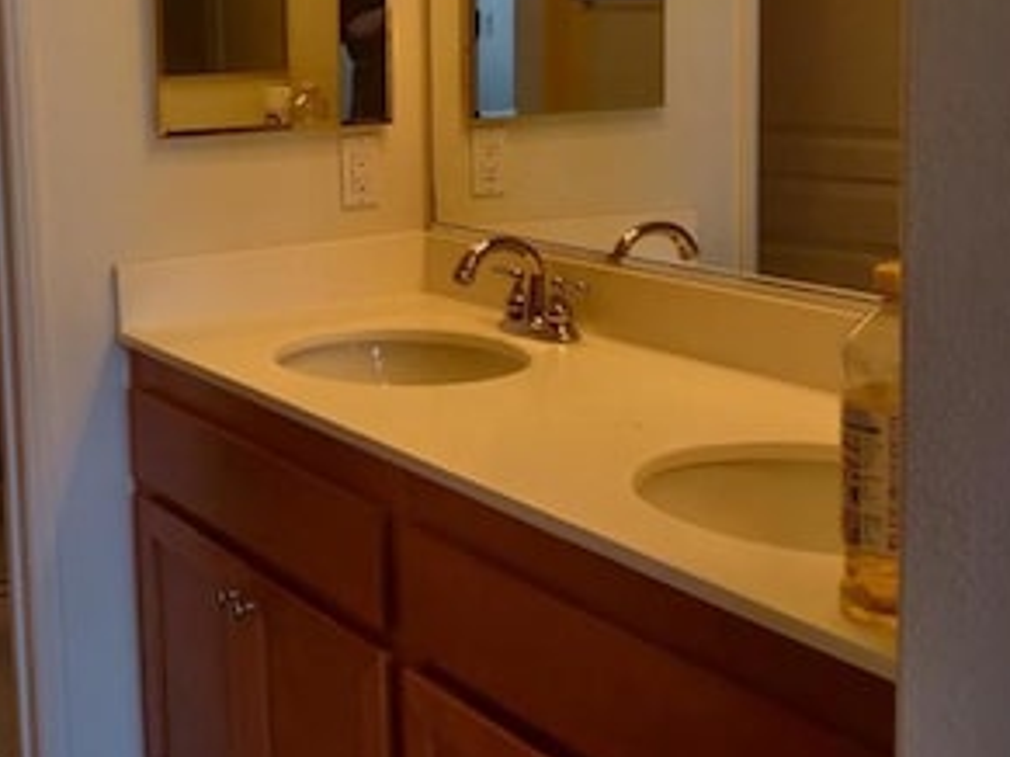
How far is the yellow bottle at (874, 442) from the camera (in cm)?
117.9
